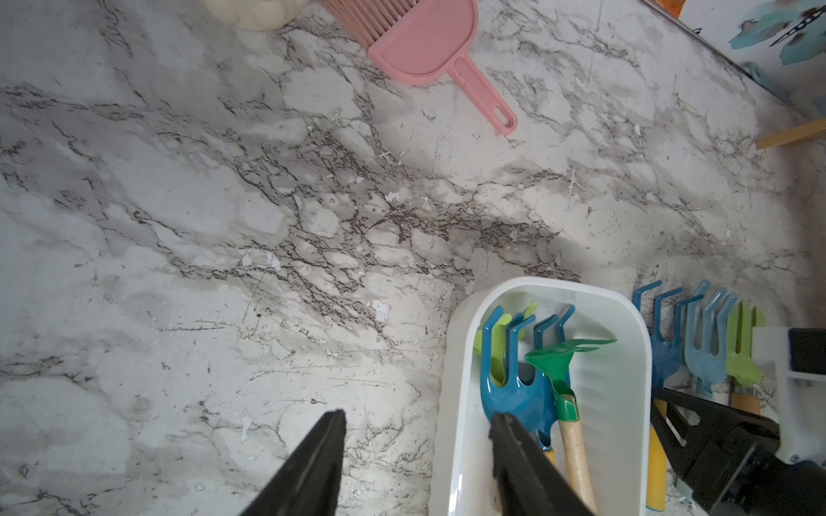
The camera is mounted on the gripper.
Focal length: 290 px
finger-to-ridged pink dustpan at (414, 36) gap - 0.279 m
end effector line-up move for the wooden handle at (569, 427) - right: 0.126 m, then down: 0.133 m
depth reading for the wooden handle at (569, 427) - 0.238 m
